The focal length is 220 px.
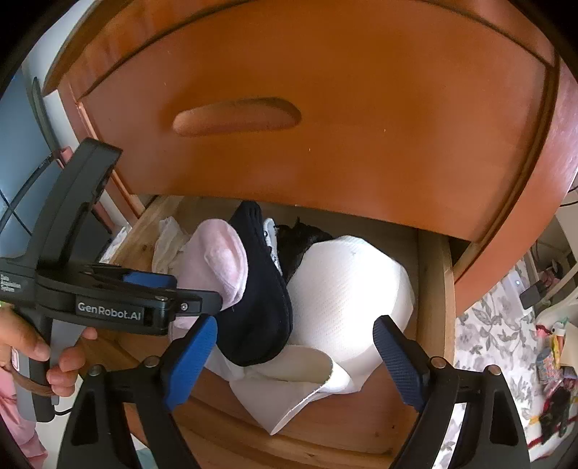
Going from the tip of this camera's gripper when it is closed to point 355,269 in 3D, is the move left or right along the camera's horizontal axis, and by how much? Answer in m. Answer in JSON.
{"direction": "right", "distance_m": 0.044}

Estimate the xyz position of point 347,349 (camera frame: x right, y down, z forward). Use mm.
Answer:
(39, 68, 144)

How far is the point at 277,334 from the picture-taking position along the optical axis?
14.2 centimetres

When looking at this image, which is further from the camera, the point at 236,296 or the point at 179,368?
the point at 236,296

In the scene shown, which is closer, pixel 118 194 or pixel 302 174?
pixel 302 174

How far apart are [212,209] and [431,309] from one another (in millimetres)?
312

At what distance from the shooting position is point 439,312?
0.486 ft

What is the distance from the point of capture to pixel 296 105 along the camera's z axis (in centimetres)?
10.0

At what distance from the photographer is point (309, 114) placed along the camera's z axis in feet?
0.34

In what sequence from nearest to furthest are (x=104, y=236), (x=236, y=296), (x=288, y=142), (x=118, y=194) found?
(x=288, y=142) → (x=236, y=296) → (x=118, y=194) → (x=104, y=236)

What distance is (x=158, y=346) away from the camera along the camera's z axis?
0.20 metres

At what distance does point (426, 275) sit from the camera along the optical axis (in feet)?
0.65

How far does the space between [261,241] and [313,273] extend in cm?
4.4

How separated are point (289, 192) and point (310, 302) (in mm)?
78

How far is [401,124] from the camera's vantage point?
0.09 m

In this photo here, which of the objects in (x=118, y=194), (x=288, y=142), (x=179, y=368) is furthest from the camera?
(x=118, y=194)

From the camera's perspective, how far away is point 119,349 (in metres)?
0.18

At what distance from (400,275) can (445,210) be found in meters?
0.07

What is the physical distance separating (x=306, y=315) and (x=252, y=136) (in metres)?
0.12

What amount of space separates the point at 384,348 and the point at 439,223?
3.76 inches

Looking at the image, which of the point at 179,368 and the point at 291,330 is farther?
the point at 291,330

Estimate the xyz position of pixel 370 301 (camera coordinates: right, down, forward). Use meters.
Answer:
(0.057, 0.034, 0.151)

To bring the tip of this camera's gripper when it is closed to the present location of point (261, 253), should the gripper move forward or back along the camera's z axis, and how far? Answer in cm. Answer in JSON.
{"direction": "forward", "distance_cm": 2.1}

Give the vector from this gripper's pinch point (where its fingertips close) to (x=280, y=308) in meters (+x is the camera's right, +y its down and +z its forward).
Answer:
(-0.009, -0.001, 0.013)

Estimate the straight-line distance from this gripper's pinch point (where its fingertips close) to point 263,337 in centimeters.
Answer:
3.4

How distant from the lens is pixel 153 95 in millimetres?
105

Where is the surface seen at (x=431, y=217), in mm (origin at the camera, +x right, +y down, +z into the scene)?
(94, -25, 128)
